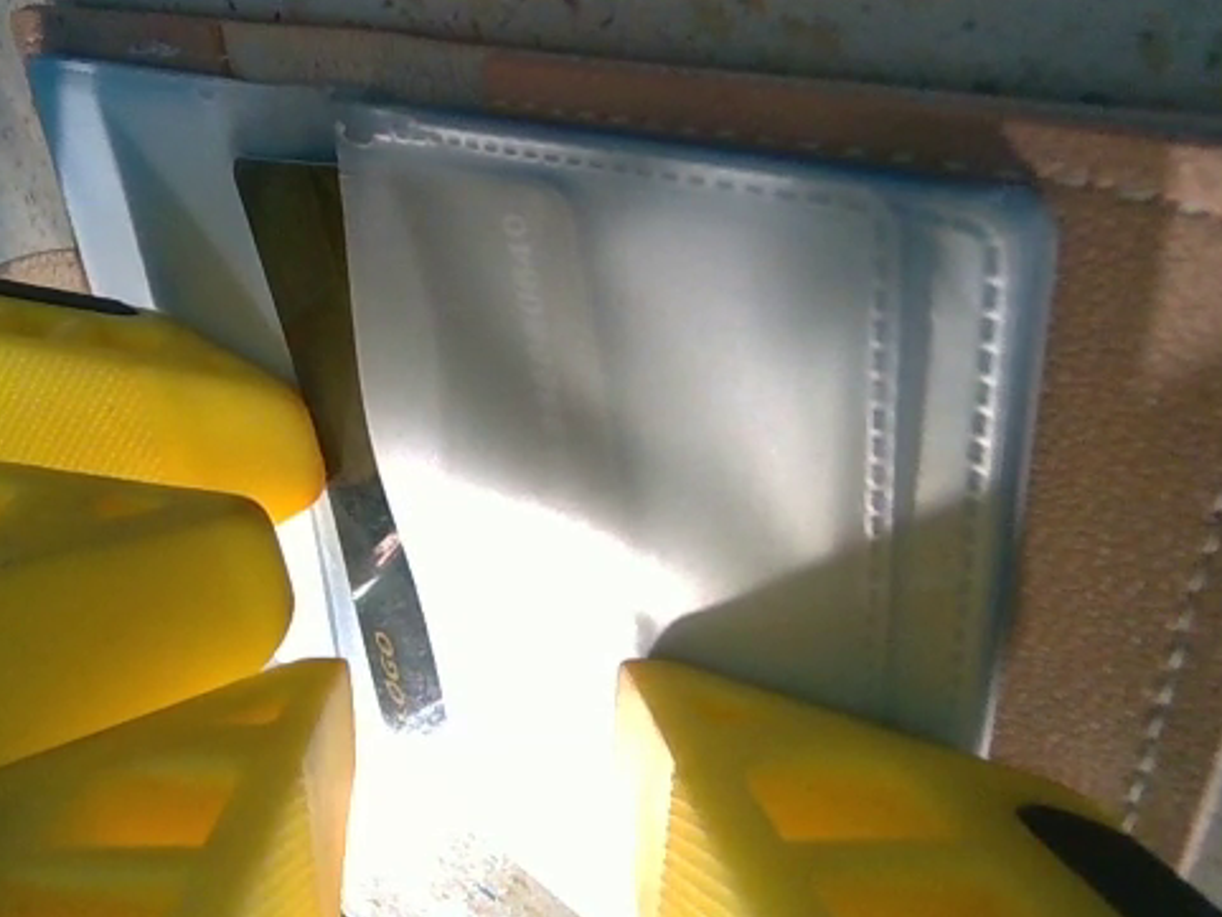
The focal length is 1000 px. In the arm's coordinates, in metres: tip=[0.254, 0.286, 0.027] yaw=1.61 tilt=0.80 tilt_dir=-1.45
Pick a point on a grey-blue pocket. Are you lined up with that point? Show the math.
Grey-blue pocket: pixel (671, 354)
Where the gripper would land if it went straight down: (560, 646)
Gap right in the picture ≈ 0.010 m
Gap up in the picture ≈ 0.039 m
Picture right, in the arm's axes = (cos(yaw), sin(yaw)) = (cos(1.61), sin(1.61)) = (-0.039, 0.999)
Picture up, in the arm's axes = (-sin(yaw), cos(yaw)) = (-0.999, -0.039)
Move = gap right × picture right + gap up × picture up = 0.010 × (-0.039, 0.999) + 0.039 × (-0.999, -0.039) = (-0.039, 0.008) m
Goal = tip + move = (0.254, 0.286) + (-0.039, 0.008) = (0.215, 0.294) m
Distance to move = √((-0.039)² + 0.008²) = 0.040 m
Lined up (within 0.02 m)? 0.040 ≥ 0.02, so no
